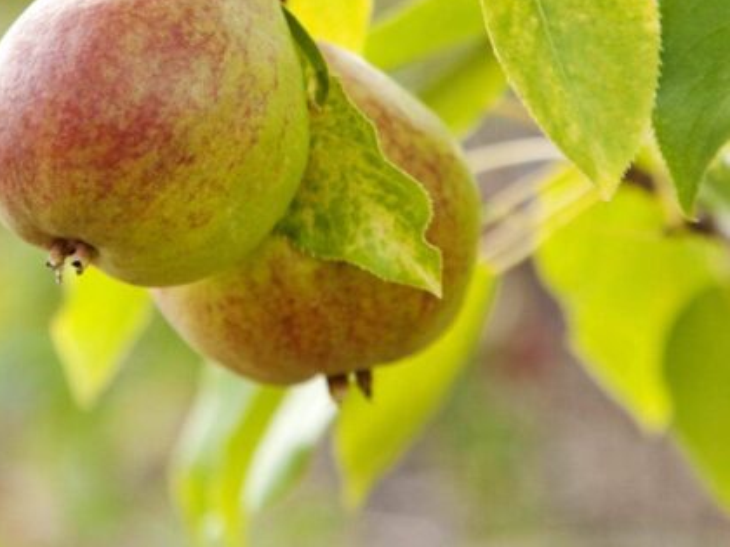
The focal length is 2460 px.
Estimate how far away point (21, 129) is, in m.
0.444
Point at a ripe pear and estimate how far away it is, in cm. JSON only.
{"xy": [146, 117], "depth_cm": 43.9}
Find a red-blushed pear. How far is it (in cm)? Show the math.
Position in the image: (339, 296)
Opposite edges: (238, 372), (454, 143)
Size in pixels = √((454 − 238)² + (372 − 143)²) = 315 px
Actual size ≈ 6.3 cm
Distance from the camera = focal length × actual size ÷ size in pixels = 2460 × 6.3 ÷ 315 = 49.2 cm
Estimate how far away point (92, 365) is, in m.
0.675
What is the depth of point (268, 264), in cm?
47.9
